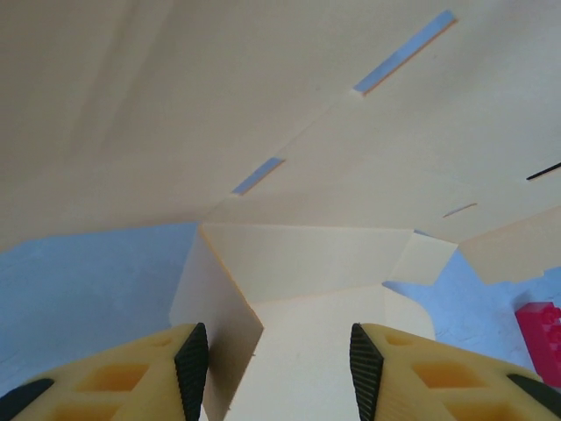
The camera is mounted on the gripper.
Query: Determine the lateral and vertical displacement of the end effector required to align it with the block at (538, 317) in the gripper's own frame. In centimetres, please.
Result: The in-plane displacement from the gripper axis to the block at (538, 317) amounts to 22 cm to the right and 14 cm down.
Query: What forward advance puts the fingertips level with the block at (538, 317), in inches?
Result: Roughly 6 in ahead of the tips.
